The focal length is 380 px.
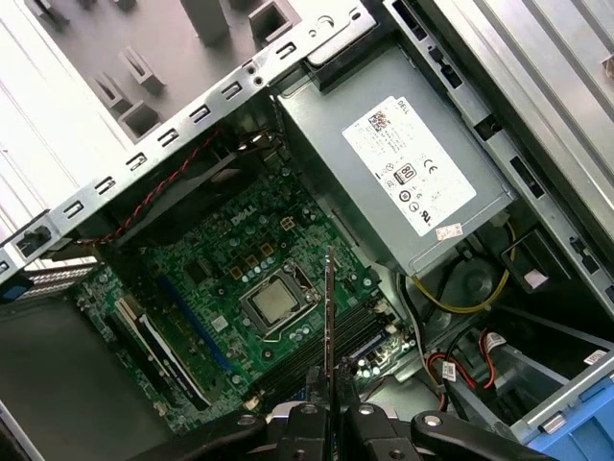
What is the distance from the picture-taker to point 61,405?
10.89 inches

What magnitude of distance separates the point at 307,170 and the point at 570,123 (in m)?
0.199

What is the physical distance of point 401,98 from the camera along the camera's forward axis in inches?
8.83

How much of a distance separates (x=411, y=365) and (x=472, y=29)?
29.1 cm

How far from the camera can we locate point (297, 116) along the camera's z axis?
22.5 cm

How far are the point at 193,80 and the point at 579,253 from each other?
13.89 inches

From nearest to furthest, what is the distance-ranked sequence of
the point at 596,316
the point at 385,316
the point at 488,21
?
the point at 488,21, the point at 596,316, the point at 385,316

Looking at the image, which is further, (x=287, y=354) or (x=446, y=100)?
(x=287, y=354)

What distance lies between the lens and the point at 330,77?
217 millimetres

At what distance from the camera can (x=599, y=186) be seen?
0.206 meters

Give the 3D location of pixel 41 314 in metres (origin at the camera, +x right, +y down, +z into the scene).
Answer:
(-0.227, 0.068, 0.323)

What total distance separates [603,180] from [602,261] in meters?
0.046

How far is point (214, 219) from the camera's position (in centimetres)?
36.6

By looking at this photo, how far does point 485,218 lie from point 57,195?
0.390 metres

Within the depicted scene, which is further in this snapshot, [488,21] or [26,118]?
[26,118]

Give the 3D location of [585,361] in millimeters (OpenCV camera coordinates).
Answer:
(173, 78, 232)

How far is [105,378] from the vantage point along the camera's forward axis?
336 millimetres

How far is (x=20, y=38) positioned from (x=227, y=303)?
0.339m

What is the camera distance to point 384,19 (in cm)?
21.4

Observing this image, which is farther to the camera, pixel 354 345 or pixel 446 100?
pixel 354 345

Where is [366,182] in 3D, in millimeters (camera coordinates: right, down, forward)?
(36, -31, 225)

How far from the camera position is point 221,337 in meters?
0.366

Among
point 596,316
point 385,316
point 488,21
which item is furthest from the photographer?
point 385,316
